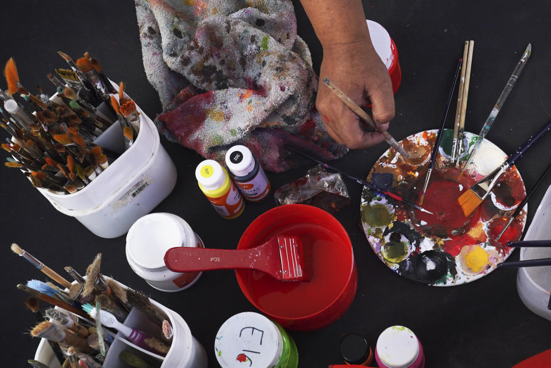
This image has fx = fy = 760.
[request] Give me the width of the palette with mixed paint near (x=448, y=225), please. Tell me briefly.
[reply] Roughly 179 mm.
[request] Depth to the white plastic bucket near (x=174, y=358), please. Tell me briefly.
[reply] Estimated at 734 mm.
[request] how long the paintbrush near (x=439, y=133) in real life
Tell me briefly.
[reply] Looks like 169 mm.
